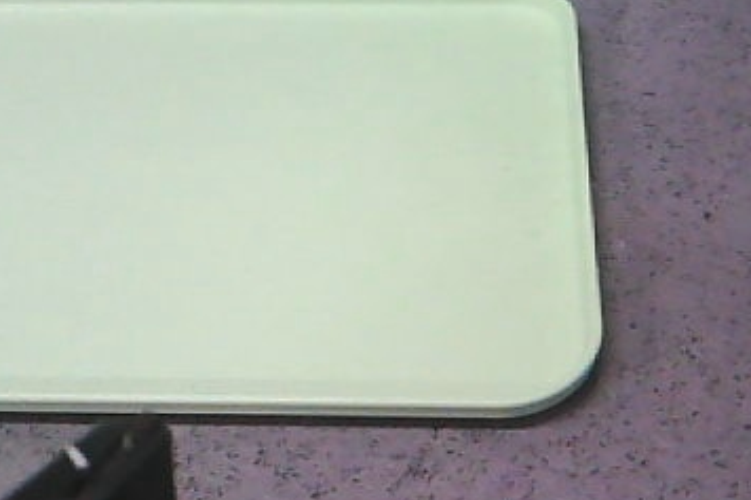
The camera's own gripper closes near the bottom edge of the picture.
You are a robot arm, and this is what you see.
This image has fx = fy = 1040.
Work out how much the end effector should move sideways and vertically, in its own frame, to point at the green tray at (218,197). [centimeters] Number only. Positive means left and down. (+9.9, +6.9)
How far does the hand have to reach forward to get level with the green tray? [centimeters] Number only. 28.3
